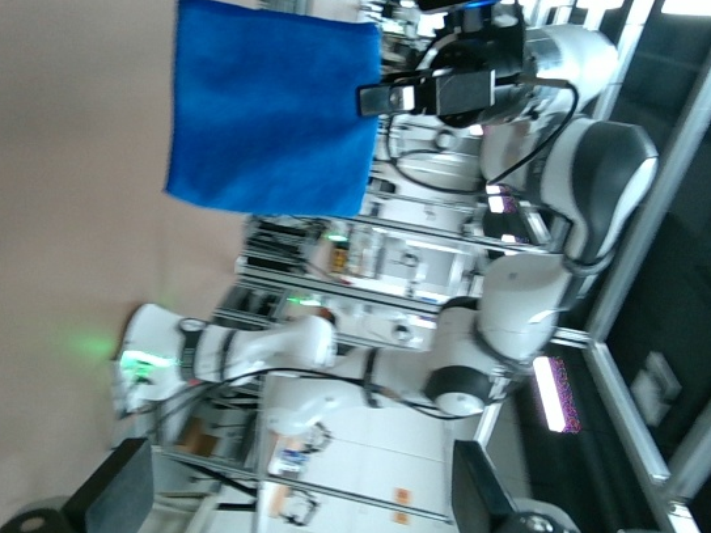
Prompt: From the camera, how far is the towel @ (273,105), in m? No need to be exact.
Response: 0.43 m

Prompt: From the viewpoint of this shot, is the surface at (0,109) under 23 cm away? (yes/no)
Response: No

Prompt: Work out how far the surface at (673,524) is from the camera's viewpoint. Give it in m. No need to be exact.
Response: 1.22 m

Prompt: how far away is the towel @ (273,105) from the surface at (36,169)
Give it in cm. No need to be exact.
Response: 39 cm

